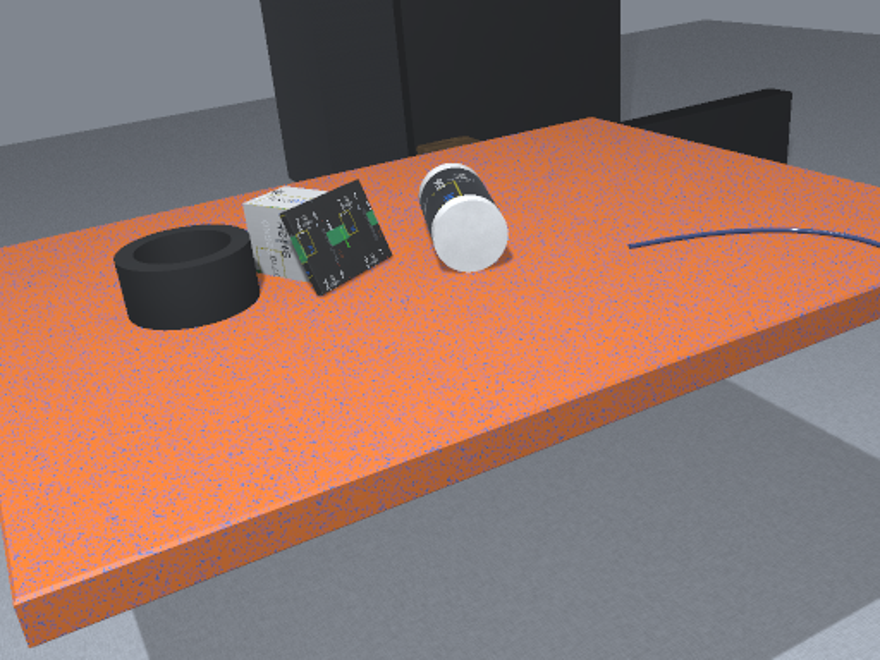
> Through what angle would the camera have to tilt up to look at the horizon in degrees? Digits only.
25
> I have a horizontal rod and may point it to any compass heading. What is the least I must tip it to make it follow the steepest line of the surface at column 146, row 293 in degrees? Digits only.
90
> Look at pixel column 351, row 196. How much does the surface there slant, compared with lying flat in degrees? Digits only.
67
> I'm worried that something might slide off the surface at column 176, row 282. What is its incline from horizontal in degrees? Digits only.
90
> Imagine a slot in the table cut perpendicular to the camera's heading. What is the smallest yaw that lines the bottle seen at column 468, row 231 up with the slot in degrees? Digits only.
83
